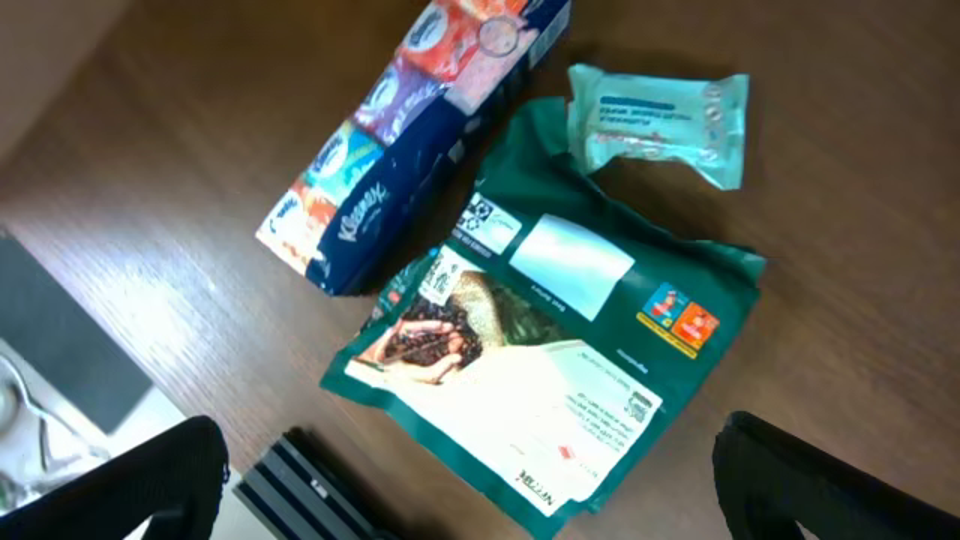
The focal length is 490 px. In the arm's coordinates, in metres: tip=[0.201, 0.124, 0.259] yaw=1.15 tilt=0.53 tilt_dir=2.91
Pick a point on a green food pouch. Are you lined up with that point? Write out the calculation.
Green food pouch: pixel (534, 353)
Spot straight below the gripper: (515, 349)
Error right in the image ≈ 0.012 m
Error up in the image ≈ -0.001 m
Image right, in the arm's axes = (cos(yaw), sin(yaw)) = (cos(1.15), sin(1.15)) = (0.408, 0.913)
Image up, in the arm's axes = (-sin(yaw), cos(yaw)) = (-0.913, 0.408)
Move = error right × image right + error up × image up = 0.012 × (0.408, 0.913) + (-0.001) × (-0.913, 0.408) = (0.006, 0.011) m
Goal = tip + move = (0.201, 0.124) + (0.006, 0.011) = (0.207, 0.135) m
Length of the move = √(0.006² + 0.011²) = 0.013 m
Lined up (within 0.02 m)? 0.013 < 0.02, so yes
